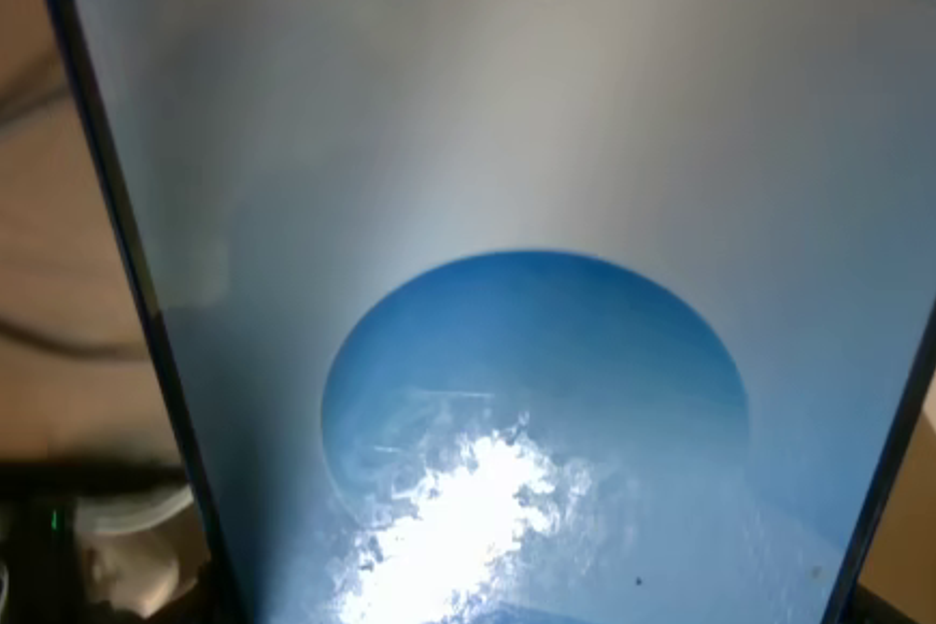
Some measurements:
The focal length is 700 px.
Q: how far left right up down to get on the phone
(Unit: metres)
A: Shift 0.00 m right and 0.06 m up.
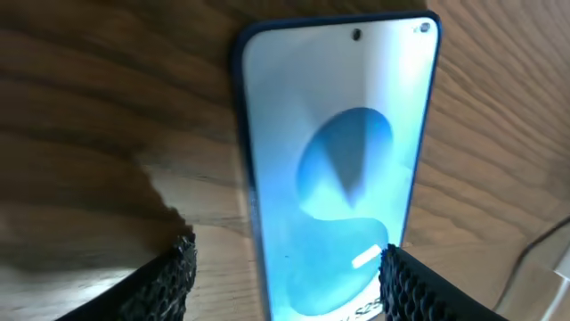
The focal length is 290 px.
Q: how far left right up down to get on the phone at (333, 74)
(Unit: metres)
A: Shift 0.01 m right and 0.06 m up.
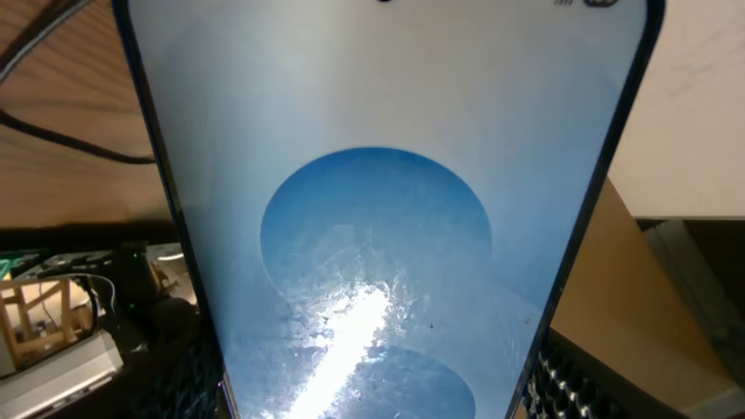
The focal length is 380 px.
Q: how far left right up down to get on the phone
(Unit: metres)
A: Shift 0.00 m right and 0.06 m up.
